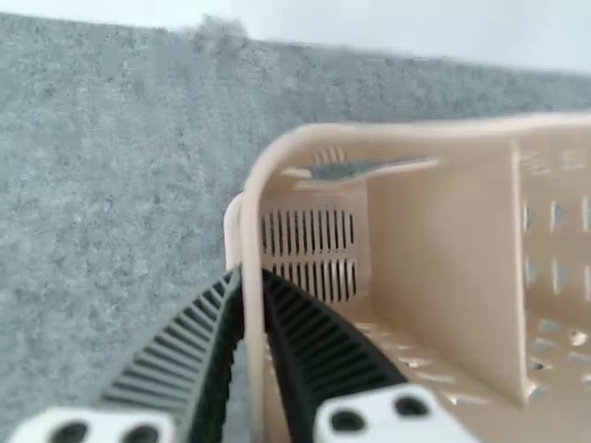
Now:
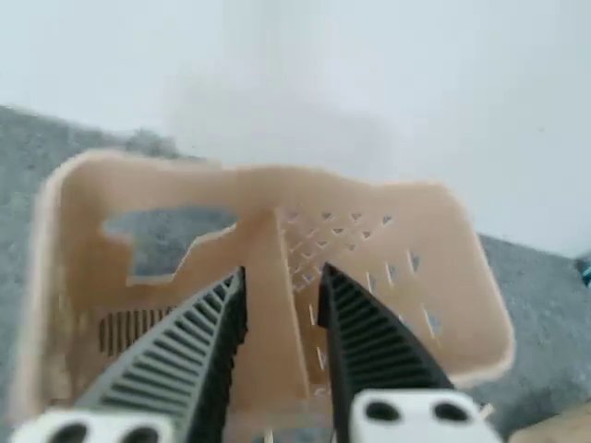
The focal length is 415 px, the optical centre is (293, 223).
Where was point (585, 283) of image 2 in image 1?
out of view
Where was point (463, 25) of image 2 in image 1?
out of view
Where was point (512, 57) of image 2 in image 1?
out of view
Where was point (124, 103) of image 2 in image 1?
out of view
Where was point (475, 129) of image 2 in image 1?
out of view
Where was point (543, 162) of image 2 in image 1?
out of view
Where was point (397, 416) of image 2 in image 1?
on the gripper
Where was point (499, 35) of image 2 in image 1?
out of view
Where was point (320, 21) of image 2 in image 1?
out of view
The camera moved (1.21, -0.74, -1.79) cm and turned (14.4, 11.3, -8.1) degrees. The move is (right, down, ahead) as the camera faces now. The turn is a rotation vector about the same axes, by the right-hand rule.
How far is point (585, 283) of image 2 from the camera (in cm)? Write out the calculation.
Match in image 1: out of view, so can't triangulate
Depth by eye ≈ 38.8 cm
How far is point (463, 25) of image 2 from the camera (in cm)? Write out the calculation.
Match in image 1: out of view, so can't triangulate
Depth by eye ≈ 26.0 cm
